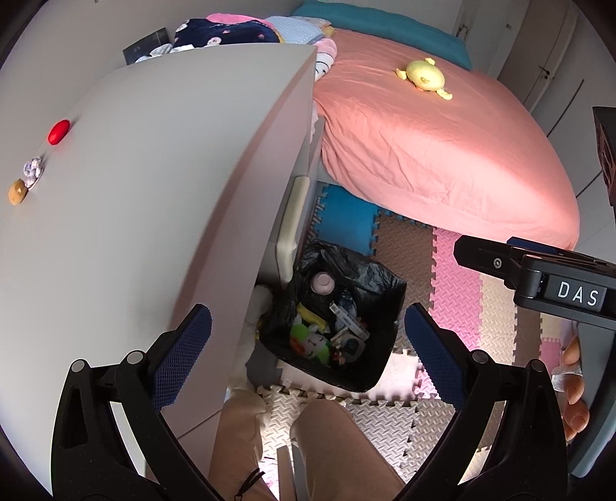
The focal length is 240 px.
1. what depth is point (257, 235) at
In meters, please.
~0.252 m
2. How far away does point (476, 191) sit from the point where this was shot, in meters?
~0.726 m
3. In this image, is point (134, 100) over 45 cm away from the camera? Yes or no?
no
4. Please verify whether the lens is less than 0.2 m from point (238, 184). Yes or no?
yes
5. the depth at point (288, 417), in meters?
~0.646 m
